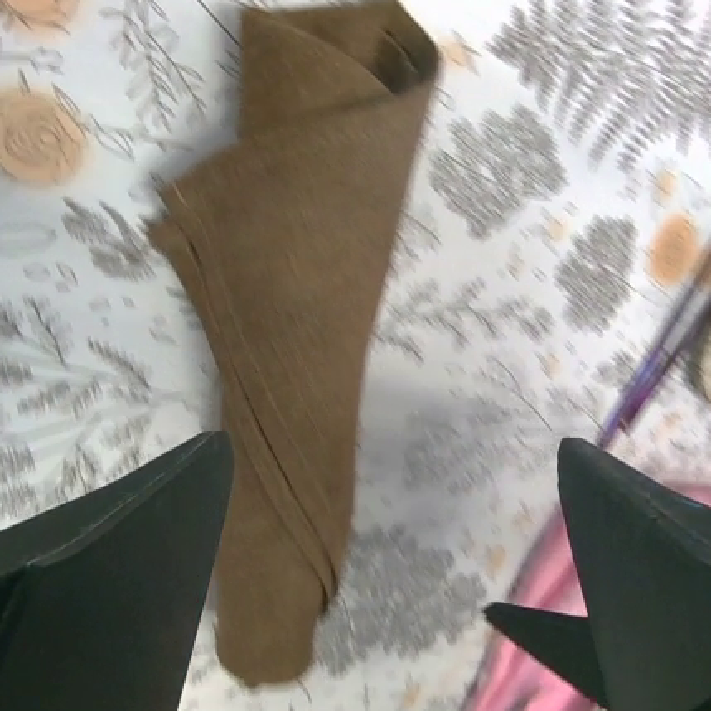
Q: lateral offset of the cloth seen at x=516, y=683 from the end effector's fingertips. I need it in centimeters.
7.8cm right
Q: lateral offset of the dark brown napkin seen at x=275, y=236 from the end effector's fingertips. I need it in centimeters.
4.0cm left
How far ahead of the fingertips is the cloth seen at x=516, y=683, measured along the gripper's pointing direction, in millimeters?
30mm
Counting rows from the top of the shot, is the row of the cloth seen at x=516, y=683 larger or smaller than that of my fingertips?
larger
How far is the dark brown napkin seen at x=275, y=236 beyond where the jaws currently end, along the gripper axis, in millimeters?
91mm
